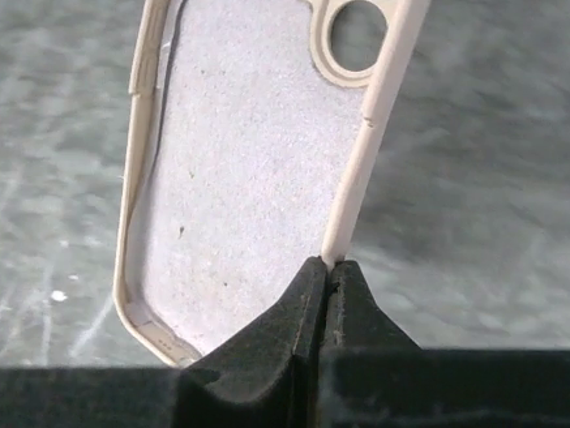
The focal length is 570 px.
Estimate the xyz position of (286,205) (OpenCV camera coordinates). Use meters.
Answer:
(0.001, -0.003, 0.175)

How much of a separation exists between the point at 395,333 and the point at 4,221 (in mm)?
280

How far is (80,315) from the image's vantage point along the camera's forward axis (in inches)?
12.16

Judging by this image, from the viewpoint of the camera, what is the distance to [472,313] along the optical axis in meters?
0.231

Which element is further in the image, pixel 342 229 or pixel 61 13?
pixel 61 13

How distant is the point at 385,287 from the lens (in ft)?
0.800

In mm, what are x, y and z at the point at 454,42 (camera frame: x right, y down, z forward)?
(67, -68, 216)

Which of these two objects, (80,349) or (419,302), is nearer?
(419,302)

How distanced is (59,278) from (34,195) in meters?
0.045

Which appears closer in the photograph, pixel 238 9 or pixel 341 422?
pixel 341 422

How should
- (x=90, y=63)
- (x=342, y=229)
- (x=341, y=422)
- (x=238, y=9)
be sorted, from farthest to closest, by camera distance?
(x=90, y=63) → (x=238, y=9) → (x=342, y=229) → (x=341, y=422)

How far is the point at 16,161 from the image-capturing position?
1.006 ft

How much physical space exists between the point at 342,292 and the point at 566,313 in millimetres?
148

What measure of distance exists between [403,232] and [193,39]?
0.370ft

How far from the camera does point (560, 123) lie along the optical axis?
20.6cm

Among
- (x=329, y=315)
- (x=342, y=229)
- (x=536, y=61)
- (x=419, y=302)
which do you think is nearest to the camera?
(x=329, y=315)

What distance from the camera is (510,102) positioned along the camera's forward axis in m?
0.211

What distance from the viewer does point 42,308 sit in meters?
0.318

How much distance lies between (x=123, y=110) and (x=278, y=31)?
126 millimetres

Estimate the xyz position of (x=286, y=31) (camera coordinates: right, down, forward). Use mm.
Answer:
(1, -56, 173)

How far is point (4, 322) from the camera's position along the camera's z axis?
0.329m

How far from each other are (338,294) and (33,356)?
0.266 m

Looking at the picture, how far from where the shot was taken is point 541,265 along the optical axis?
8.56 inches
